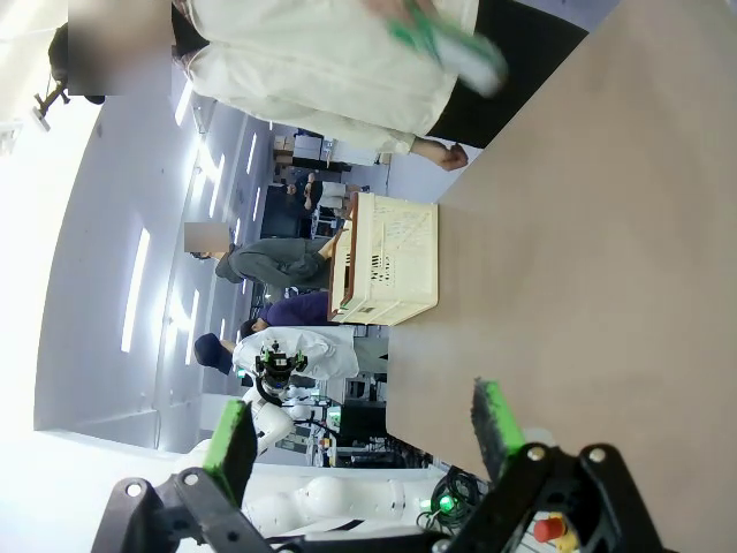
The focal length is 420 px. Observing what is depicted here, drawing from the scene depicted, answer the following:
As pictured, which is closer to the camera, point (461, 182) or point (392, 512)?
point (461, 182)

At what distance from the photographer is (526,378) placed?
21.54 inches

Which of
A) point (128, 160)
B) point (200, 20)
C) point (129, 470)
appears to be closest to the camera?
point (200, 20)

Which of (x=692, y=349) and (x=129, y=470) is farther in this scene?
(x=129, y=470)

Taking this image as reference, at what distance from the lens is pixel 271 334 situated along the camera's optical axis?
2.072 metres

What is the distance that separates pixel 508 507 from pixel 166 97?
386.2cm

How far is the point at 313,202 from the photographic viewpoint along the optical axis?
5.485 metres

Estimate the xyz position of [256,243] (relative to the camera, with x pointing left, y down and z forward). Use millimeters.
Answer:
(581, -212, 2078)

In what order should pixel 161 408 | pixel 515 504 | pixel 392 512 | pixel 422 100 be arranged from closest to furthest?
pixel 515 504 → pixel 422 100 → pixel 392 512 → pixel 161 408

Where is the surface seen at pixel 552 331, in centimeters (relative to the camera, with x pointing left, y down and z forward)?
(-24.2, 6.1, 50.3)

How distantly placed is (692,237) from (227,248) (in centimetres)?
221.2

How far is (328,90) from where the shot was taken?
79.8 centimetres

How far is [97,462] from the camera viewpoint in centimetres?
161.8

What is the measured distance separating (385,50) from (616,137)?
1.648 feet

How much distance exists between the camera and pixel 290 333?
2.065 m

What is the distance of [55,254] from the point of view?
6.103 ft

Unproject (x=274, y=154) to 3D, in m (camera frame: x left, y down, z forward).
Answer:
(1.348, -1.865, 5.637)

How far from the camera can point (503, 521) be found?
77 millimetres

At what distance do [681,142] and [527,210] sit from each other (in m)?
0.298

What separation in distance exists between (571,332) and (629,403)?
0.429 ft

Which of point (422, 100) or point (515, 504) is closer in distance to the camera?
point (515, 504)

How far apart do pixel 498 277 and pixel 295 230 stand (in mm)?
5027

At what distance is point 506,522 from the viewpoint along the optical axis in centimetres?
7.7
